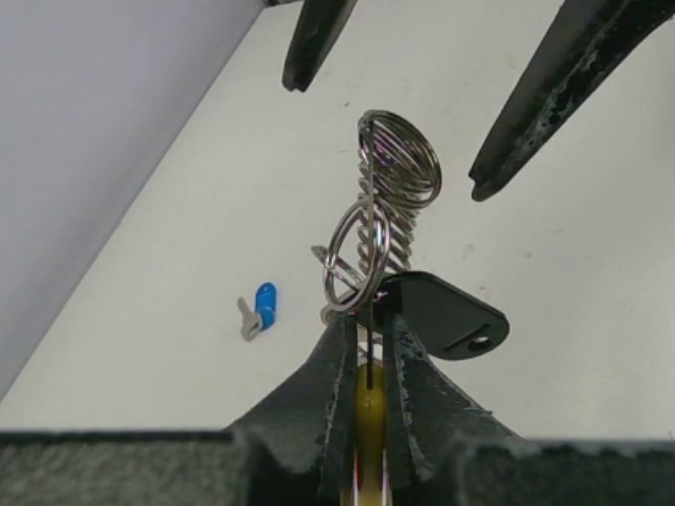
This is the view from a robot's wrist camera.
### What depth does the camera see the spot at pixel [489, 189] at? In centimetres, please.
About 12.2 centimetres.

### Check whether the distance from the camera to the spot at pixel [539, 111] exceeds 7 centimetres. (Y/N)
Y.

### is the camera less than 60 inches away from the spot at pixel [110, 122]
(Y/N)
Y.

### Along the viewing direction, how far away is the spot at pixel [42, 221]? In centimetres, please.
About 71.8 centimetres.

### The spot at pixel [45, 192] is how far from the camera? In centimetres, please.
About 71.8 centimetres.

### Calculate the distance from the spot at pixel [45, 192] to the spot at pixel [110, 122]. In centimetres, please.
About 11.9 centimetres.

